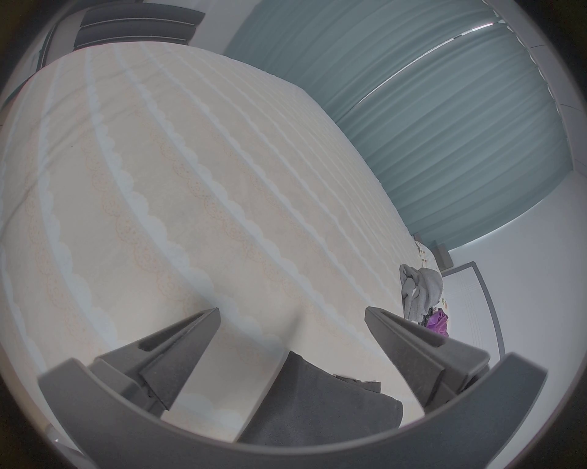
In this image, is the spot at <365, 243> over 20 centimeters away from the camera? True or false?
true
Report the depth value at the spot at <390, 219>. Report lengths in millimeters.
683
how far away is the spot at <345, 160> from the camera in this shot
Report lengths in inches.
22.2
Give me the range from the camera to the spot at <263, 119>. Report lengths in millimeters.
292
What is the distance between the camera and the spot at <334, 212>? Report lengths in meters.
0.310
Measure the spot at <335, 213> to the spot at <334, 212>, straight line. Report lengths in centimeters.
0.2
